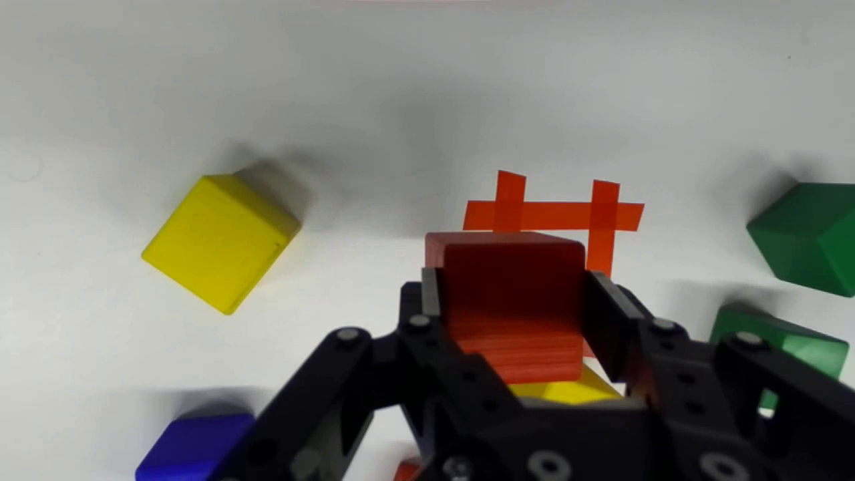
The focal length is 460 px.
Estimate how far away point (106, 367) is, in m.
0.265
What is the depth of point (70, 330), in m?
0.259
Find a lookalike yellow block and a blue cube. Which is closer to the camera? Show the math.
Lookalike yellow block: pixel (218, 244), depth ≈ 21.5 cm
Blue cube: pixel (197, 439), depth ≈ 25.0 cm
Comparison: 21.5 < 25.0
Closer: lookalike yellow block
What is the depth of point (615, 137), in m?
0.288
